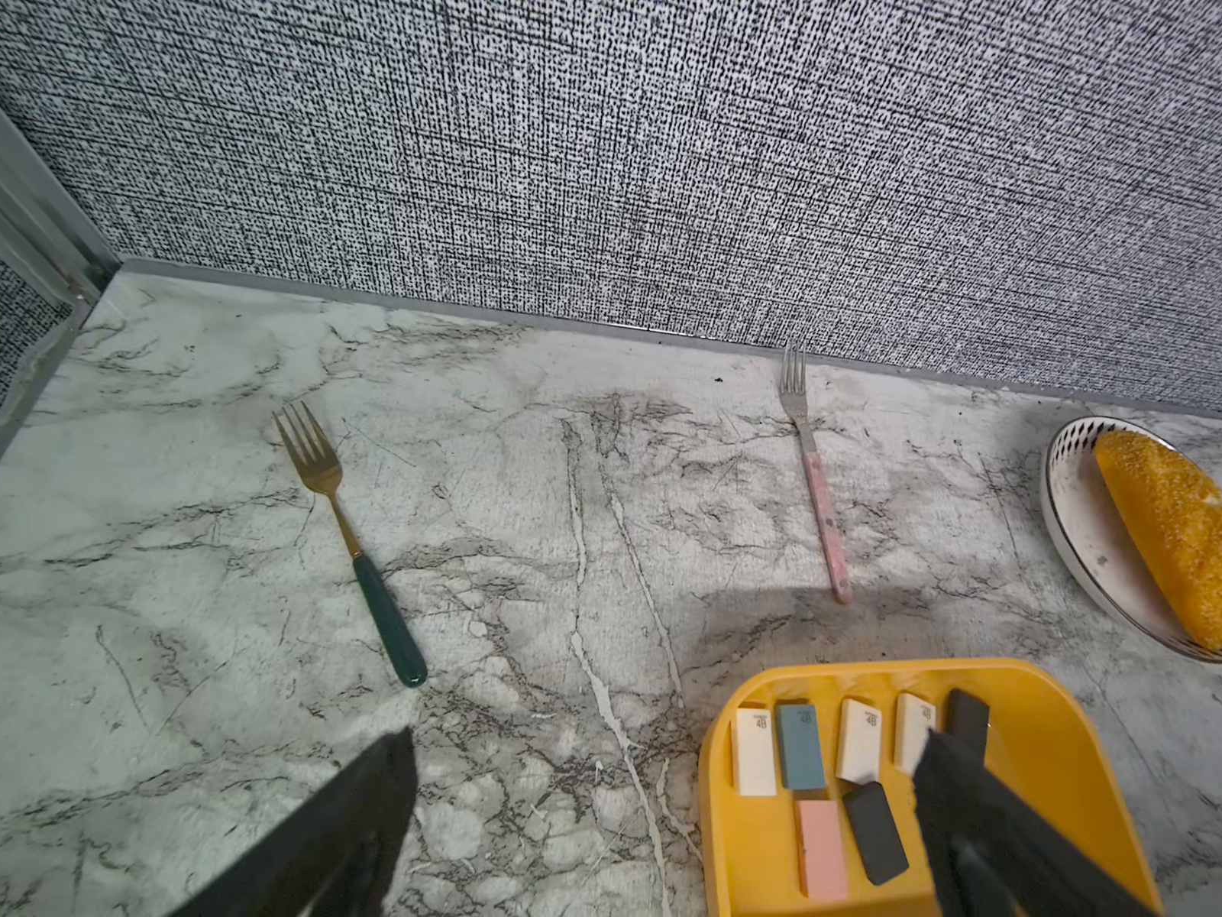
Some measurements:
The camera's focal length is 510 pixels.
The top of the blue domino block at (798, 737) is 1.6 cm above the table.
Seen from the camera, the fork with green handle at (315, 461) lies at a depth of 33.7 cm.
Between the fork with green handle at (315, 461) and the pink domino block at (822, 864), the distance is 38.7 cm.
